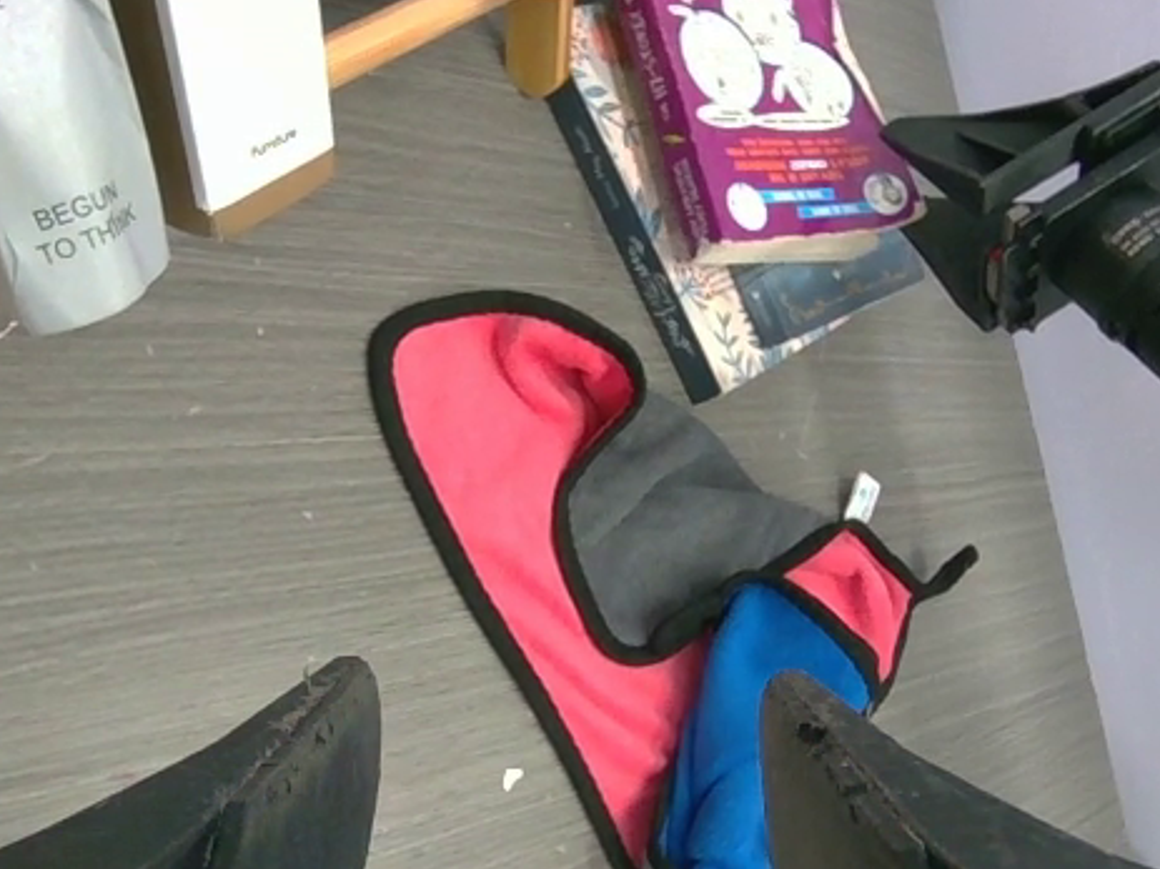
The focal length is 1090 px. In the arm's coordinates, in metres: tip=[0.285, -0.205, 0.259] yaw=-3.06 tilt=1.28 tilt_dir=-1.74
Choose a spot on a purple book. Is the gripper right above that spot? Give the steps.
Purple book: at (785, 179)
Spot straight below the gripper: (58, 808)
Offset right in the image ~ 0.264 m
Offset up in the image ~ 0.305 m
Image right, in the arm's axes = (cos(yaw), sin(yaw)) = (cos(-3.06), sin(-3.06)) = (-0.997, -0.082)
Image up, in the arm's axes = (-sin(yaw), cos(yaw)) = (0.082, -0.997)
Move = offset right * image right + offset up * image up = 0.264 * (-0.997, -0.082) + 0.305 * (0.082, -0.997) = (-0.238, -0.326) m
Goal = tip + move = (0.285, -0.205) + (-0.238, -0.326) = (0.047, -0.531) m
Length of the move = sqrt((-0.238)**2 + (-0.326)**2) = 0.404 m
Lined up (within 0.02 m)? 0.404 >= 0.02, so no
